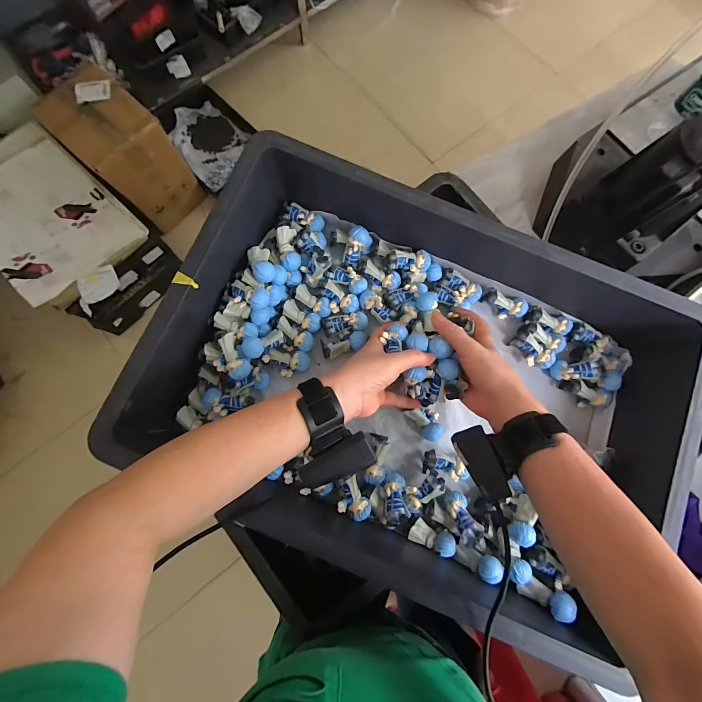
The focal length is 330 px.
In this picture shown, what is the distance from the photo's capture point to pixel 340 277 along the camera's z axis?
458 millimetres

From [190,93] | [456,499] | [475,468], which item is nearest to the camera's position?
[475,468]

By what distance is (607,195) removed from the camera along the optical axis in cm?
60.6

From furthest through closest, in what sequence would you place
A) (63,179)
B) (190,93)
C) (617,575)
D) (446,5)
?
(446,5) → (190,93) → (63,179) → (617,575)

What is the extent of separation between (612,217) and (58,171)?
63.58 inches

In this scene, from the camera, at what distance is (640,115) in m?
0.692

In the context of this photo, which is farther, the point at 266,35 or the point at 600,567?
the point at 266,35

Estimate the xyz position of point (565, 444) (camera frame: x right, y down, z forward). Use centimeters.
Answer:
(18.9, 8.2, 28.8)

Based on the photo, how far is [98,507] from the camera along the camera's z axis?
0.221 meters

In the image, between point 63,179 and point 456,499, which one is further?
point 63,179

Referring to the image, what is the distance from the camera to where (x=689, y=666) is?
0.630ft

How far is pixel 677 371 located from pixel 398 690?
460 millimetres

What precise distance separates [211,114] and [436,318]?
5.238ft

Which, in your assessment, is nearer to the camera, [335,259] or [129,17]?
[335,259]

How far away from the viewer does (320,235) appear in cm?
46.4

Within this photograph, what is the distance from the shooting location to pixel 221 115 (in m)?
1.440

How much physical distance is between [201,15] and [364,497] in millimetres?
1806

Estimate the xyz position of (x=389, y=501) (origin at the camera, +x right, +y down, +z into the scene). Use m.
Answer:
(0.047, 0.186, 0.402)

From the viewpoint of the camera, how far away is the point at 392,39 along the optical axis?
172.5 centimetres

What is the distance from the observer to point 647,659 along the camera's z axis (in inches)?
8.12

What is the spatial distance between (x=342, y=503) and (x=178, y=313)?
0.934 feet

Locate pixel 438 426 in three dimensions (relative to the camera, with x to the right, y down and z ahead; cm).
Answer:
(11.3, 9.8, 42.5)

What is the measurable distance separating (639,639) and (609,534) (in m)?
0.059
